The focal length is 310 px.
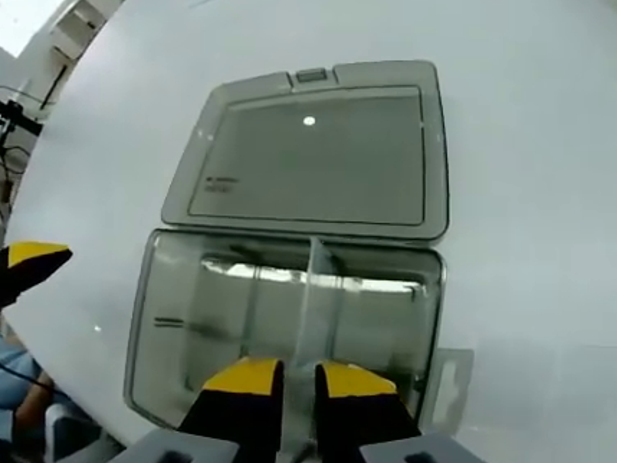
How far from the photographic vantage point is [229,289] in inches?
7.49

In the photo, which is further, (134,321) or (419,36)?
(419,36)

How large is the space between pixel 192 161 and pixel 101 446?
0.27 metres

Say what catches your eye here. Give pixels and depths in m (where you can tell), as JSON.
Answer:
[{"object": "box", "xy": [186, 308], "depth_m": 0.192}, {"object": "long clear divider", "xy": [272, 276]}]

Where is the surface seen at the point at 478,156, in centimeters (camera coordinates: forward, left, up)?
(16.2, -10.4, 4.6)

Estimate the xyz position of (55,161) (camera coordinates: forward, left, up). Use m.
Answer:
(0.379, 0.435, 0.119)

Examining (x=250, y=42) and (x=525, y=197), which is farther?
(x=250, y=42)

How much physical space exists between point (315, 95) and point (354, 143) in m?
0.05

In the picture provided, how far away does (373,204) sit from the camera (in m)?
0.15

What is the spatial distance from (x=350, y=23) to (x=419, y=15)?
0.213 feet

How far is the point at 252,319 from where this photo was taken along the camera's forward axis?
17.9 centimetres

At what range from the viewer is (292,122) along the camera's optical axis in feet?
0.61

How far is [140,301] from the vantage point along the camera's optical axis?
0.520 feet

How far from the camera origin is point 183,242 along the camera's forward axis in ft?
0.58

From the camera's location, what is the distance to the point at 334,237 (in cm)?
13.8

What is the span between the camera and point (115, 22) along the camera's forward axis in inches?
20.94

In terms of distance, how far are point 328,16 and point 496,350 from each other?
0.30 metres

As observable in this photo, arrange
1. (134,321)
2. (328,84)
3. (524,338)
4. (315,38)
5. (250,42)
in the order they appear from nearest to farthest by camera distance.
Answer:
1. (524,338)
2. (134,321)
3. (328,84)
4. (315,38)
5. (250,42)
